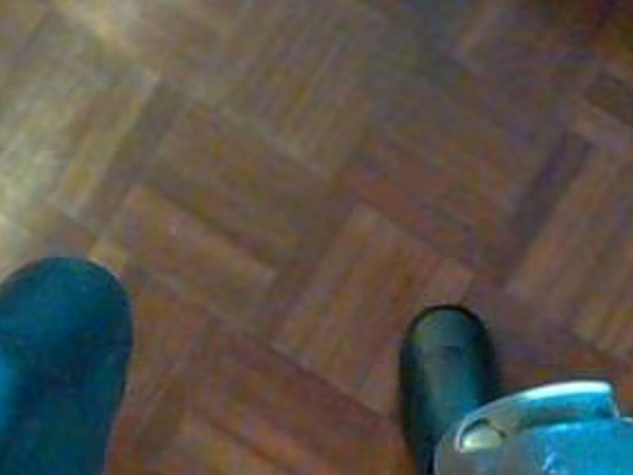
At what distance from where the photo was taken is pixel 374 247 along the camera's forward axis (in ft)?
2.168

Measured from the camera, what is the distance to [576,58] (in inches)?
25.55

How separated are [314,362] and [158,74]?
9.50 inches

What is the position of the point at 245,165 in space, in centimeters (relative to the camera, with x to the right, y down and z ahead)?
(-5.2, -5.3, 66.3)

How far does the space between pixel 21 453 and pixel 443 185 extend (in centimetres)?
60.3

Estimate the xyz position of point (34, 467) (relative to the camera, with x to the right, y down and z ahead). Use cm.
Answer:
(-2.2, 1.8, 7.1)

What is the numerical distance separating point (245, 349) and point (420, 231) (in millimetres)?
156

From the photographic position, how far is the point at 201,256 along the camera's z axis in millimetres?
668

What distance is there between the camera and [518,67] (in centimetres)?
65.1

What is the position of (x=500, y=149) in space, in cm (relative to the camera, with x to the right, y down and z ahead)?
(13.5, -6.4, 65.4)

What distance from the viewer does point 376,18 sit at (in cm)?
65.5

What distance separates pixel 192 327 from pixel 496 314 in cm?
22.5

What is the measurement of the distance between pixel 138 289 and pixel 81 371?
0.599 m

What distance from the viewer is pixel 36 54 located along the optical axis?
67.3cm

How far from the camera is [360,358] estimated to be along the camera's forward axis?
661 mm

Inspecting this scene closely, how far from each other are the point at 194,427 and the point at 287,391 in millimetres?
75

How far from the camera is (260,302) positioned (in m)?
0.666

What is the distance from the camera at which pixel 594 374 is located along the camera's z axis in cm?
65.0
